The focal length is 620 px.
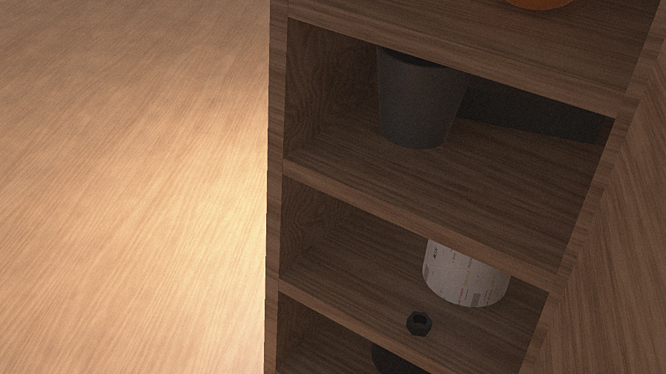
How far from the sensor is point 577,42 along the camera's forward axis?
0.39m

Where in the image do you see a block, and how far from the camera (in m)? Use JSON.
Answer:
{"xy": [527, 111], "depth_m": 0.562}

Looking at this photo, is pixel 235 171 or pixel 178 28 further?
pixel 178 28

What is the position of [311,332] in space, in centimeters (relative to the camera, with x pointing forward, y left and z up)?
(70.4, 2.4, -16.6)

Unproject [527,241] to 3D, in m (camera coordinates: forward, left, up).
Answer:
(0.438, -0.138, -0.039)

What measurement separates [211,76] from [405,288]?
32.42 inches

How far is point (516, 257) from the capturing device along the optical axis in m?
0.42

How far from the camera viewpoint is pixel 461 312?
0.56 m

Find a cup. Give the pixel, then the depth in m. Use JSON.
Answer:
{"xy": [417, 99], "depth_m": 0.497}

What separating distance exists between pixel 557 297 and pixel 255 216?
55.0 cm

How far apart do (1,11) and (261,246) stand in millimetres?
1060

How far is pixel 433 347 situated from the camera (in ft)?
1.73

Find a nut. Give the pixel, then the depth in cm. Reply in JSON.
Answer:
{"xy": [418, 328], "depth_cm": 52.9}

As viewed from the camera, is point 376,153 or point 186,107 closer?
point 376,153

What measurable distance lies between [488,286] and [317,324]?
0.24m

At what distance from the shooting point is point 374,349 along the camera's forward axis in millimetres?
666

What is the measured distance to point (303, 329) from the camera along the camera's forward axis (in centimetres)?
68.0

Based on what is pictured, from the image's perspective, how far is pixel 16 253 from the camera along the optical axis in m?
0.80

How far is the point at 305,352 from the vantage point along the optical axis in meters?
0.68

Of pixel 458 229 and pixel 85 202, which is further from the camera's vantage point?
pixel 85 202
